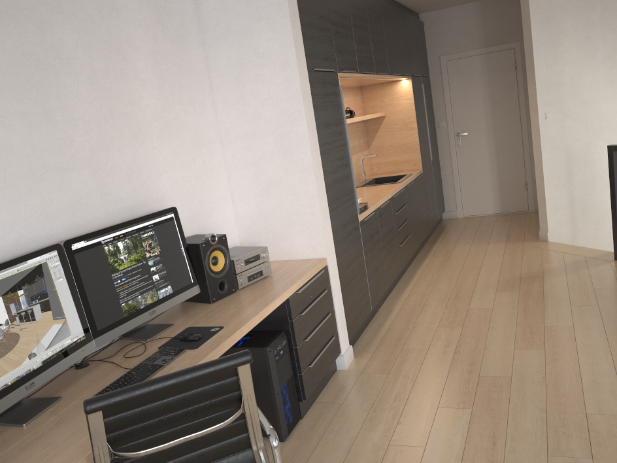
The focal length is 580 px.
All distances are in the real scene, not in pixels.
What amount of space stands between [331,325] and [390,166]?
11.5 feet

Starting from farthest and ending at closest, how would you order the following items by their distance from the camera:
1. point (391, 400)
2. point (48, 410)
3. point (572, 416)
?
point (391, 400) → point (572, 416) → point (48, 410)

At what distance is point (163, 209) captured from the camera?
2879 mm

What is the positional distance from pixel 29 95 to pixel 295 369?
186cm

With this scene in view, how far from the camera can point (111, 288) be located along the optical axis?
2501mm

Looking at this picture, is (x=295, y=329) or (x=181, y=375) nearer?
(x=181, y=375)

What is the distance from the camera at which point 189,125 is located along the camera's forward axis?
11.1 ft

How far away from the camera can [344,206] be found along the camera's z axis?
401 centimetres

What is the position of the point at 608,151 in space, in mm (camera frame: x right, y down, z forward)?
(2526, -673, 4865)

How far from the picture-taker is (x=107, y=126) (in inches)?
108

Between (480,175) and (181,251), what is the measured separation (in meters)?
5.57

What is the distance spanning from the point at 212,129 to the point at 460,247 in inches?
141

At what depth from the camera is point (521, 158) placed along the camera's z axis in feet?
24.2

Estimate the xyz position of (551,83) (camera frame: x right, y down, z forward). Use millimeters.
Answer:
(2422, -1473, 5749)

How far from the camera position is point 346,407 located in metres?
3.27

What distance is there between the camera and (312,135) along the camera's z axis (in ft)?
11.6

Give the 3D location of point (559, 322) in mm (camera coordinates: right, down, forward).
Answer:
(1707, 619, 3942)

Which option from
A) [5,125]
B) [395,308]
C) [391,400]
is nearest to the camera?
[5,125]

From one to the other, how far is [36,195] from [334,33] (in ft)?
8.26

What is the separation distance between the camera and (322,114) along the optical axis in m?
3.74

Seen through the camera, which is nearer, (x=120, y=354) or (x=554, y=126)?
(x=120, y=354)

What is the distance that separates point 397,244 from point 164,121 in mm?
2750

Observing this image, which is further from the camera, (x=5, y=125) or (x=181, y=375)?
(x=5, y=125)
